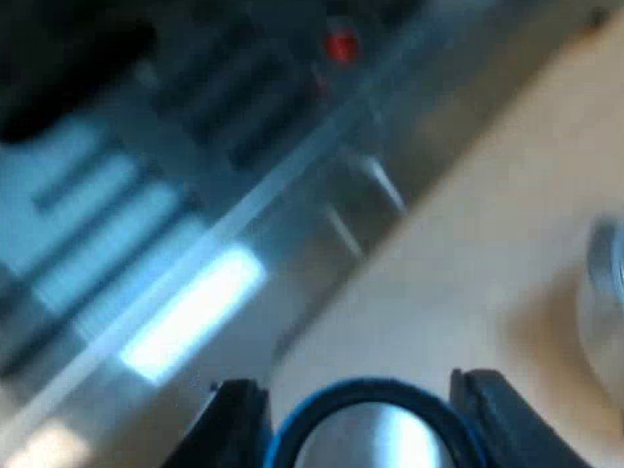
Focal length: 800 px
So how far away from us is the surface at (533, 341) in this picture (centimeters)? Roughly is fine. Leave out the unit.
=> 23
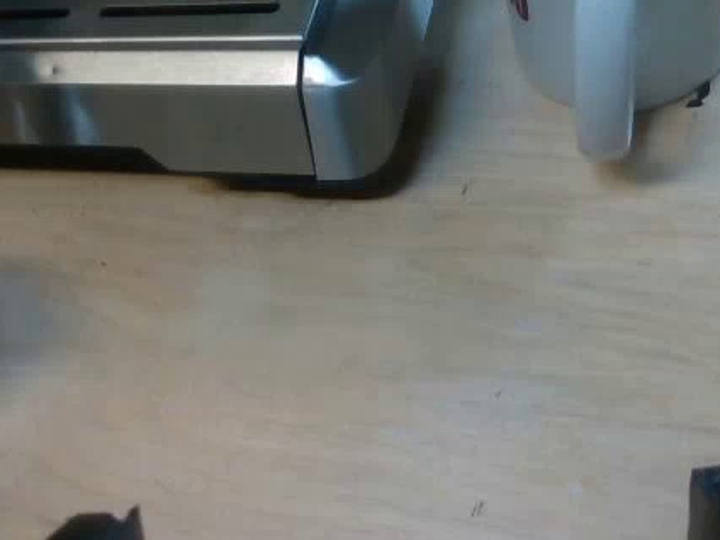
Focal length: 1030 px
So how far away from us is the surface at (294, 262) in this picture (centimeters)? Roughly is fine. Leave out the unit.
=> 36
